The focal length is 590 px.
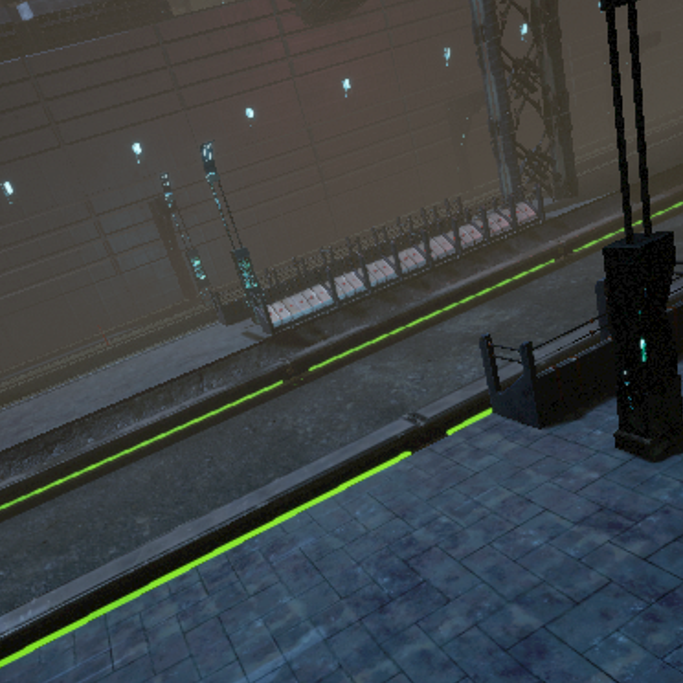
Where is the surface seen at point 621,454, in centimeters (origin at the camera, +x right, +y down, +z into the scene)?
(341, 142, 720)

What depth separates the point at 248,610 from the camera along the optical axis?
6240 millimetres

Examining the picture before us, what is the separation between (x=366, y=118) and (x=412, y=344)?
69.3ft

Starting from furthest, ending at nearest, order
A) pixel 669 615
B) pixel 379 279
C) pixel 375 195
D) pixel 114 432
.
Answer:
1. pixel 375 195
2. pixel 379 279
3. pixel 114 432
4. pixel 669 615

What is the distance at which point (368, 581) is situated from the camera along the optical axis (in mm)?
6187

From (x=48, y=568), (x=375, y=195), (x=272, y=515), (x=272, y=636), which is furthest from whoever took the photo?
(x=375, y=195)

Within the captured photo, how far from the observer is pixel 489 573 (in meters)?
5.81

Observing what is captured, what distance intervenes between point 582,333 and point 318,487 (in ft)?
20.6

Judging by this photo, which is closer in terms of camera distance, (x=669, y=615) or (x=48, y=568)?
(x=669, y=615)

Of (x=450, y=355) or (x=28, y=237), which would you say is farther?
(x=28, y=237)

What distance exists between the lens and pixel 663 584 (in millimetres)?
5098

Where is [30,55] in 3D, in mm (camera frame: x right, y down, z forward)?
(-13557, -12098, 27188)

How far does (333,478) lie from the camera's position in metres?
9.66

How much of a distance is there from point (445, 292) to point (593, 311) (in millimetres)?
4438

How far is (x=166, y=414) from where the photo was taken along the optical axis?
1512cm

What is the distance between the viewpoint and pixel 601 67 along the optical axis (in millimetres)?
41230

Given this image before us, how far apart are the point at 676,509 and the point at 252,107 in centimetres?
3013

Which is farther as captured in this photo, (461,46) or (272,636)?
(461,46)

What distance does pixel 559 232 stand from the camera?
865 inches

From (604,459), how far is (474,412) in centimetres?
398

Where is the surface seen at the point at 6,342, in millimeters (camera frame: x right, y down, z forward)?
(-16117, 170, 27863)

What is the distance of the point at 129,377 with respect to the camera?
61.1ft

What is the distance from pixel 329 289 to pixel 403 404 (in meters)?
7.02
